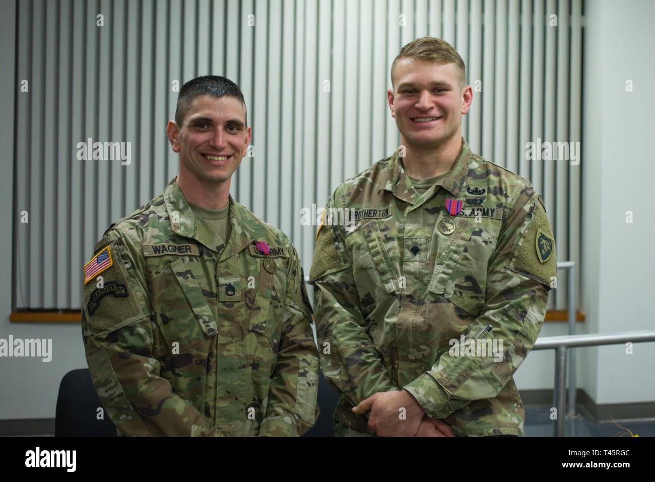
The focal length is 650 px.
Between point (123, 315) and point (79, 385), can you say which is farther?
point (79, 385)

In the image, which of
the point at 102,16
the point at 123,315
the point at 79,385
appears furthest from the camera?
the point at 102,16

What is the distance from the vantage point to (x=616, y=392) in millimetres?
4176

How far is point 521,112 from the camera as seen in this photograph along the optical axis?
4.35m

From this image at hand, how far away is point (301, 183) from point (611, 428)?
2.46 metres

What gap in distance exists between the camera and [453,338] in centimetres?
194

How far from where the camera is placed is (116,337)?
178cm

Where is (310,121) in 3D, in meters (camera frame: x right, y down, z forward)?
(-0.11, -0.78, 4.28)

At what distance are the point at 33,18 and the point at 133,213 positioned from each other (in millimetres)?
2644

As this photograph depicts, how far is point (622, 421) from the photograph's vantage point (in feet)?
13.2

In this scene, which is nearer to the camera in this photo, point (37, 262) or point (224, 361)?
point (224, 361)

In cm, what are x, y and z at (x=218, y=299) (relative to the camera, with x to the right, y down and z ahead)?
(-32, 17, 190)

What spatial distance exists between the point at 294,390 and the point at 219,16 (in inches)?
116

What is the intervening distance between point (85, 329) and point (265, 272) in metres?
0.54

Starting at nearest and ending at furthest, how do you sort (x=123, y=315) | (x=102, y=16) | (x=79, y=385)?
(x=123, y=315)
(x=79, y=385)
(x=102, y=16)

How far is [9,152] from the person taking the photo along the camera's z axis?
13.0ft

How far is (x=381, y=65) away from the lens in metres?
4.27

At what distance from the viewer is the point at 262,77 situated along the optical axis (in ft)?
13.8

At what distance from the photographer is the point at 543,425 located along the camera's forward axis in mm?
3918

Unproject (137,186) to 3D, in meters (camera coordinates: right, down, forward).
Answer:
(-1.23, -0.35, 4.20)

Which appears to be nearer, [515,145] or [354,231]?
[354,231]

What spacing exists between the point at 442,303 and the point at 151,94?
9.39 feet

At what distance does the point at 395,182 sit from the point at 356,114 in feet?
7.82
